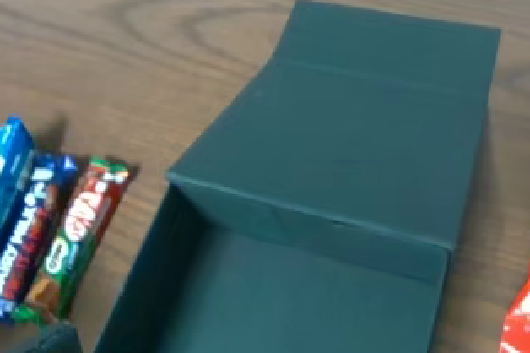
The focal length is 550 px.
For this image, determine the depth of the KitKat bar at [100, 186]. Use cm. From the lens, the KitKat bar at [100, 186] is about 44.9 cm away.
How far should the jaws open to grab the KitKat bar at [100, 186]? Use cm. The physical width of the KitKat bar at [100, 186] comes out to 3.2 cm.
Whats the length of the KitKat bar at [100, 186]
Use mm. Judging from the image, the KitKat bar at [100, 186] is about 134 mm long.
